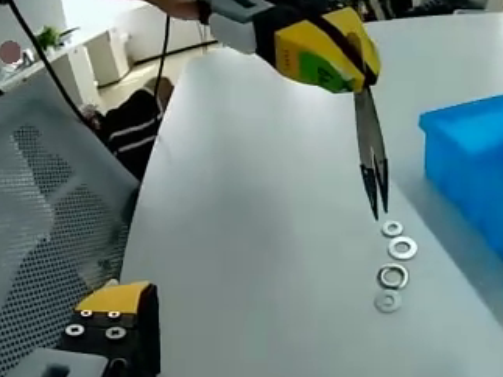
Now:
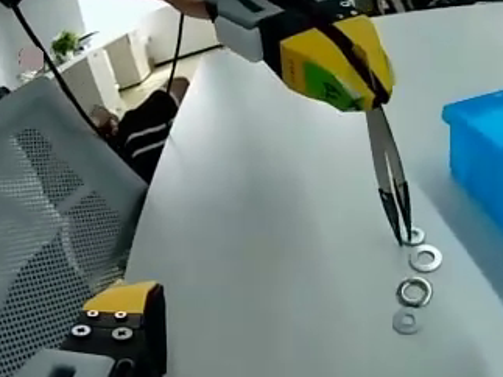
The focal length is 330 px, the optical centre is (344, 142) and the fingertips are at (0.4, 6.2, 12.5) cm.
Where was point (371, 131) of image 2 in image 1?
[358, 114]
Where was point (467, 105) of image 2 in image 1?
[443, 114]
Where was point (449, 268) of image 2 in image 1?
[424, 257]
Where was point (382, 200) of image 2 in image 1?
[363, 176]
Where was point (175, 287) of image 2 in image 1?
[168, 285]
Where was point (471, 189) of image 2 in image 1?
[444, 189]
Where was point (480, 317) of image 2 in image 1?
[453, 300]
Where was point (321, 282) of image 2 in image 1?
[307, 269]
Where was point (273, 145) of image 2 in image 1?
[256, 145]
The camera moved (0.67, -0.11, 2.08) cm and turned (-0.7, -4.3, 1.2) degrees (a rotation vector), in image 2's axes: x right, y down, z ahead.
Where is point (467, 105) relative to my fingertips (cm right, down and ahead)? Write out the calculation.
Same point in image 1: (443, 114)
Lens distortion: small
Corrected for the turn = (443, 114) rotated by (0.7, 4.3, -1.2) degrees = (470, 107)
Disparity in x = 470 - 467 = 3 px, too small to triangulate
Estimated depth: about 22.6 cm
Right of the camera: about 8.9 cm
Down from the camera: about -2.7 cm
From the fingertips = (right, down, depth) - fingertips = (8.9, -2.7, 22.6) - (0.4, 6.2, 12.5) = (8.5, -8.9, 10.1) cm
If I closed now, would that point be between the fingertips? no
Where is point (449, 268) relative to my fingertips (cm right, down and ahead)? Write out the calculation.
Same point in image 1: (424, 257)
Lens distortion: too large to triangulate
Estimated depth: about 17.1 cm
Right of the camera: about 5.9 cm
Down from the camera: about 7.2 cm
From the fingertips = (right, down, depth) - fingertips = (5.9, 7.2, 17.1) - (0.4, 6.2, 12.5) = (5.5, 1.0, 4.6) cm
If I closed now, would that point be between the fingertips? no
